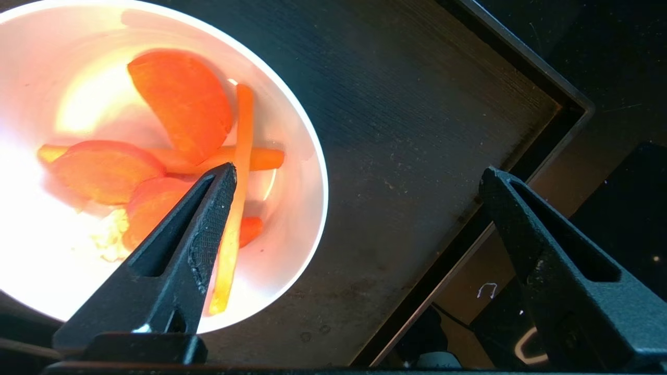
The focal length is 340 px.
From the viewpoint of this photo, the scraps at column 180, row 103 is 0.12 meters away.
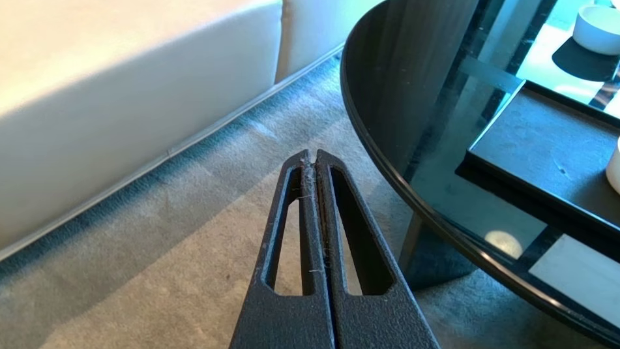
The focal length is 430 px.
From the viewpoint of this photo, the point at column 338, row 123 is 1.31 meters away.
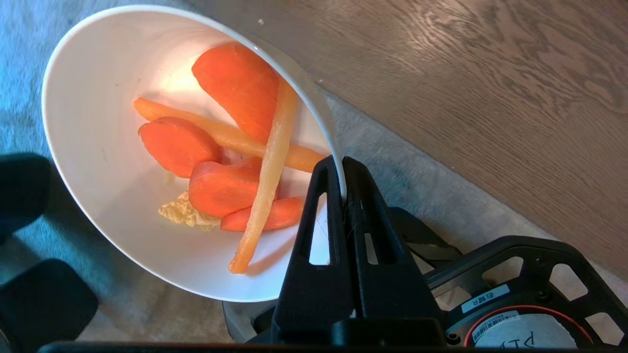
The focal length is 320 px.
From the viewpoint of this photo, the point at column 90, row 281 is 1.03 meters away.
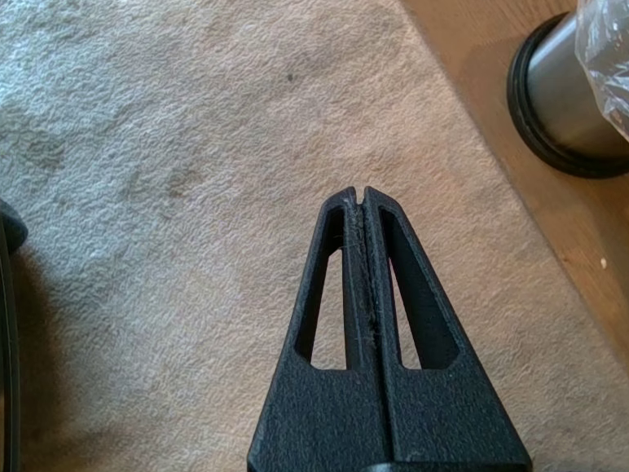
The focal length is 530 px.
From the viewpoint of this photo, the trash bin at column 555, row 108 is 0.65 meters away.
